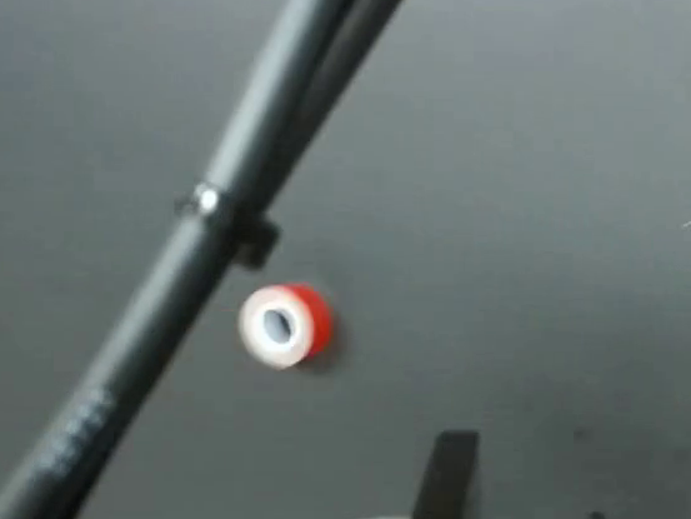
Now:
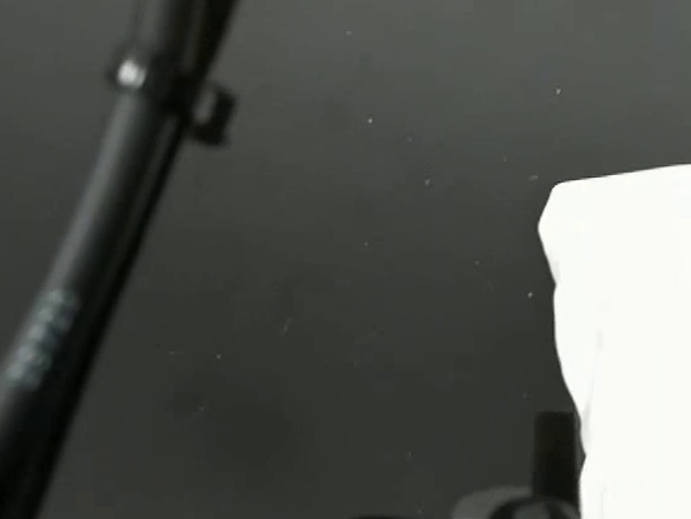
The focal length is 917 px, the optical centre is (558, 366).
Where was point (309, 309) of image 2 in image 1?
[690, 470]
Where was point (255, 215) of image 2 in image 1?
[654, 418]
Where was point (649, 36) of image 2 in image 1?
out of view
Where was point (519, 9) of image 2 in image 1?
out of view
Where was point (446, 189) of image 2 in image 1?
out of view
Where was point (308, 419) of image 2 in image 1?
out of view
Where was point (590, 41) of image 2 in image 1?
out of view
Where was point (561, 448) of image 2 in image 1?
on the gripper
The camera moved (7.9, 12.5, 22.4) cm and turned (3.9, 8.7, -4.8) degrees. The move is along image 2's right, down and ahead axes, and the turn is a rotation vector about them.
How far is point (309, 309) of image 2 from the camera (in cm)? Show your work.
In image 1: (690, 470)
Lens distortion: small
With the camera's turn undone = (690, 470) rotated by (-3.9, -8.7, 4.8) degrees = (539, 537)
Shift in x = 539 - 309 = 230 px
Pixels from centre = 539 - 558 = -19 px
Depth = (focal length × move right - pixels from centre × move ahead) / shift = (917 × 7.9 - (-19) × 22.4) / 230 = (7244.3 - (-425.6)) / 230 = 7669.9 / 230 = 33.3 cm
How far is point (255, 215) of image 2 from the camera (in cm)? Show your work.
In image 1: (654, 418)
Lens distortion: small
With the camera's turn undone = (654, 418) rotated by (-3.9, -8.7, 4.8) degrees = (507, 483)
Shift in y = 483 - 215 = 268 px
Pixels from centre = 483 - 366 = 117 px
Depth = (focal length × move down - pixels from centre × move ahead) / shift = (917 × 12.5 - 117 × 22.4) / 268 = (11462.5 - 2620.8) / 268 = 8841.7 / 268 = 33.0 cm
